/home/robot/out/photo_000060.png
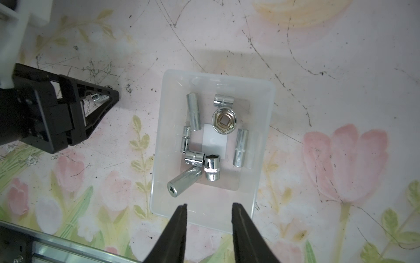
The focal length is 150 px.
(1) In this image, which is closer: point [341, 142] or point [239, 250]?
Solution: Point [239, 250]
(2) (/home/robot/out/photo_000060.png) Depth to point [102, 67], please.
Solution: 23.5 centimetres
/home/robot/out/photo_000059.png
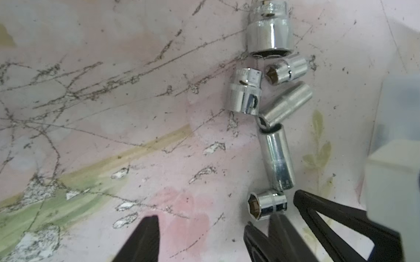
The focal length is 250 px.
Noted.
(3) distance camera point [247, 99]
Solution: 16.4 centimetres
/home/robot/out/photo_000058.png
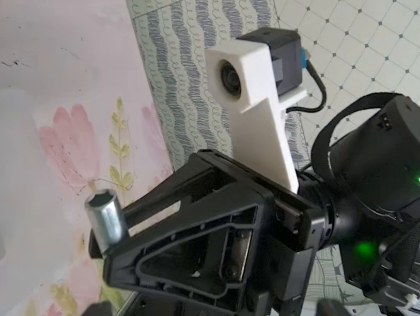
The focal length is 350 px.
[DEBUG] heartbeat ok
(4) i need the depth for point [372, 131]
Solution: 22.8 centimetres
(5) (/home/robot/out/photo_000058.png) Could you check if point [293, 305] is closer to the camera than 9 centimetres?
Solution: No
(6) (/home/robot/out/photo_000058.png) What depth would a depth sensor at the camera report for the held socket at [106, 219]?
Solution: 15.8 centimetres
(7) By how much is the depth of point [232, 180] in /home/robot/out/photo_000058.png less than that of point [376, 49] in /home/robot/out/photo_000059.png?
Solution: 3.2 centimetres
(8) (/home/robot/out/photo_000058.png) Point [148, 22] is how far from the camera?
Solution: 71.5 centimetres
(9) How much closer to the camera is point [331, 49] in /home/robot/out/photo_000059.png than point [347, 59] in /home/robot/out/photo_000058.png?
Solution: 41.6 centimetres
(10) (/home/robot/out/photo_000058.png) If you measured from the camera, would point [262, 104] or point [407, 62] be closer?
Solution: Point [262, 104]
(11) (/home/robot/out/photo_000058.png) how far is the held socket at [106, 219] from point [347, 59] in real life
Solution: 59.3 centimetres
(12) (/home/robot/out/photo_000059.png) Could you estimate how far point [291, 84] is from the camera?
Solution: 20.4 centimetres
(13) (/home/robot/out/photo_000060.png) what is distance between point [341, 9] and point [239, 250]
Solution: 27.3 centimetres
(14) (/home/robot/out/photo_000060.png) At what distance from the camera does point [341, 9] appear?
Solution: 18.5 centimetres
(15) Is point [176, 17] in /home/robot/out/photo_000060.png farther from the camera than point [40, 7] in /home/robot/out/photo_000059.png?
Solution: Yes
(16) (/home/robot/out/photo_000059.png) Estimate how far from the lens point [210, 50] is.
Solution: 16.9 centimetres
